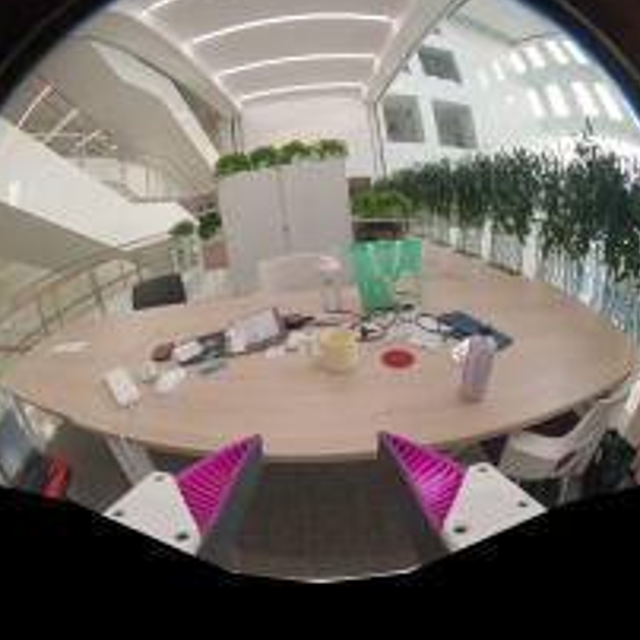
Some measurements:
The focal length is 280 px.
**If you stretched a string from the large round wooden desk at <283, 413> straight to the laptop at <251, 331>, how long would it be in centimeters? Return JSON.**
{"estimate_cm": 44.2}

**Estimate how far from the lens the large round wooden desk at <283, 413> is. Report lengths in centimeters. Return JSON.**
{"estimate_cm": 57.6}

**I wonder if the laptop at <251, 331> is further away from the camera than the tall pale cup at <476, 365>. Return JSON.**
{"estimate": true}

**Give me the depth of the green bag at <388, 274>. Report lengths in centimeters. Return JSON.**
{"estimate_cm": 99.3}

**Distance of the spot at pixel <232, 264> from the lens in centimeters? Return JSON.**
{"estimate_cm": 340.5}

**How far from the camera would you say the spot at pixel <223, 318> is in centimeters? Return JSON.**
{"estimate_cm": 117.3}

